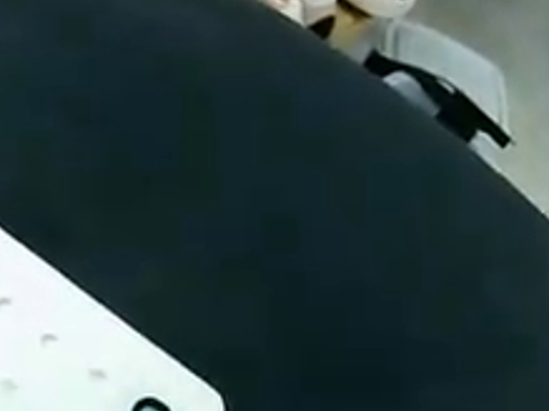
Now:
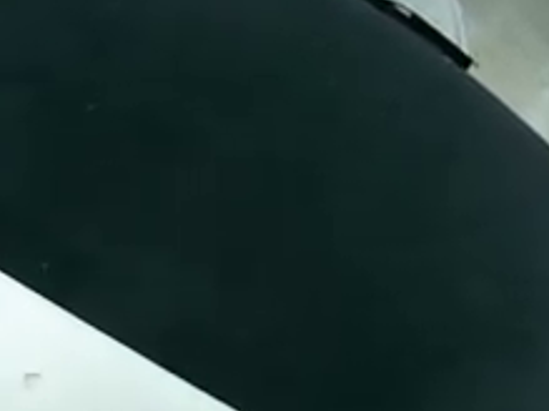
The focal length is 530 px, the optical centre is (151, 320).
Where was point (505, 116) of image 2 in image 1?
[488, 173]
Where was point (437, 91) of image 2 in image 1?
[424, 148]
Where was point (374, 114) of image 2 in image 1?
[362, 163]
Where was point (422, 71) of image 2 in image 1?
[412, 130]
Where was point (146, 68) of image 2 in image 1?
[172, 112]
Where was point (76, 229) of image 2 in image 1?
[101, 231]
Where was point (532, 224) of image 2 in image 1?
[504, 268]
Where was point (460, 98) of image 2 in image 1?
[445, 155]
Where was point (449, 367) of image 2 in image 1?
[409, 381]
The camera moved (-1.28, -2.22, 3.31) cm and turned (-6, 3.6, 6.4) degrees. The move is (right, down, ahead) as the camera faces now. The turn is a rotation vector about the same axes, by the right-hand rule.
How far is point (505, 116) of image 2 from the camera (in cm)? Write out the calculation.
In image 1: (488, 173)
Lens distortion: too large to triangulate
Depth: about 17.7 cm
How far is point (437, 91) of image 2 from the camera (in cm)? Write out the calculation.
In image 1: (424, 148)
Lens distortion: too large to triangulate
Depth: about 17.3 cm
